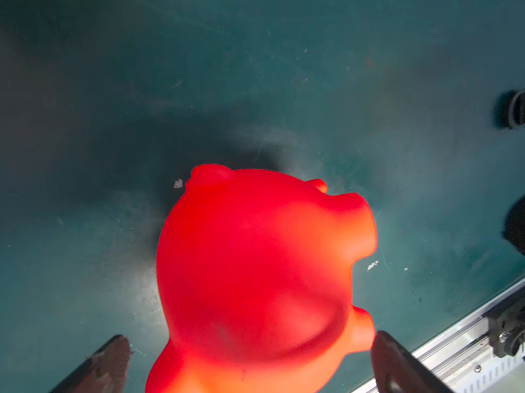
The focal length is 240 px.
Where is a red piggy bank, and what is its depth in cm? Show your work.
Location: (263, 242)
Edges: (157, 280), (351, 296)
Size in pixels = sqrt((351 - 157)^2 + (296 - 280)^2) = 195 px
True size ≈ 8.7 cm
Distance from the camera = focal length * true size / size in pixels = 240 * 8.7 / 195 = 10.7 cm
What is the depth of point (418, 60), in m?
0.198
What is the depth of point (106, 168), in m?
0.154
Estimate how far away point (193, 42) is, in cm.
15.2
